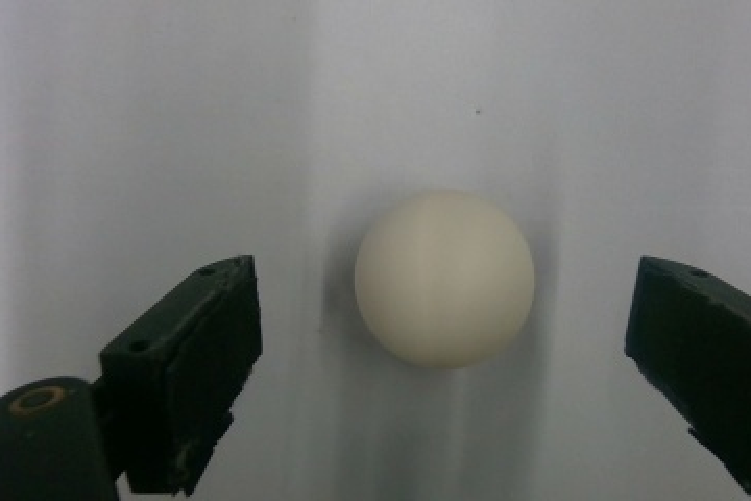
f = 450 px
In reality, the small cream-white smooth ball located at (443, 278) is 3.9cm wide.
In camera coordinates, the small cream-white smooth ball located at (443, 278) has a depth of 9.1cm.
